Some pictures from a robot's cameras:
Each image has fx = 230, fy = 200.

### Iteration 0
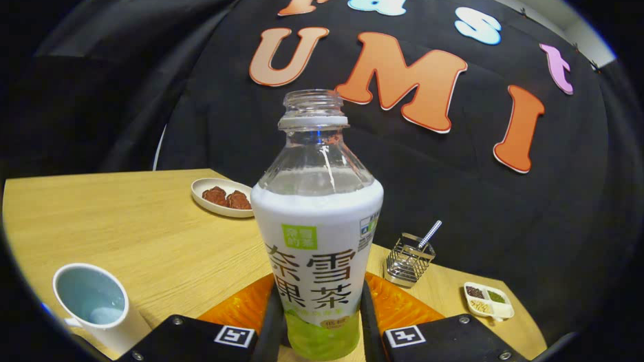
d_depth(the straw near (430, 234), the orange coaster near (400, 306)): 12in.
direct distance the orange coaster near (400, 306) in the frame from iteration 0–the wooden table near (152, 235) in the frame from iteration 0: 14in.

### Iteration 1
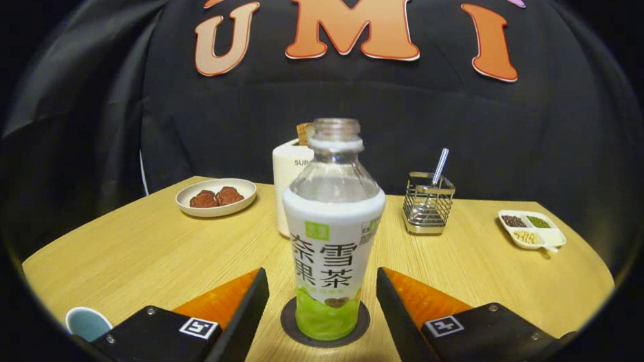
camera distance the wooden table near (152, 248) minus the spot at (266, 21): -8in.
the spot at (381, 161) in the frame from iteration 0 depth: 22in.
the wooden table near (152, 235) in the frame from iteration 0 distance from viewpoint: 11in.
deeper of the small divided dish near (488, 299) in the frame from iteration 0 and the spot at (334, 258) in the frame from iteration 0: The small divided dish near (488, 299) in the frame from iteration 0.
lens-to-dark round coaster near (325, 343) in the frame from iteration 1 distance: 6in.
